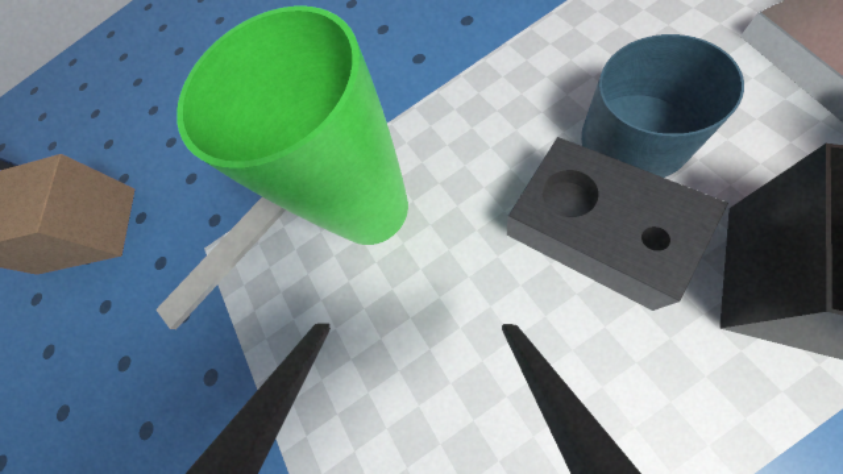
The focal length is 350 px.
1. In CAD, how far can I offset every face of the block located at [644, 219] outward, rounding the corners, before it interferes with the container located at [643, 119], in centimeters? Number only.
1.0
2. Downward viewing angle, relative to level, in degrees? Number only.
67
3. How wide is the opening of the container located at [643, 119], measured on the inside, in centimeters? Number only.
7.1
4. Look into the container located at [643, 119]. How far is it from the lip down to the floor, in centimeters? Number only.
5.1
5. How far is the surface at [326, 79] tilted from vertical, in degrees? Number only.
4
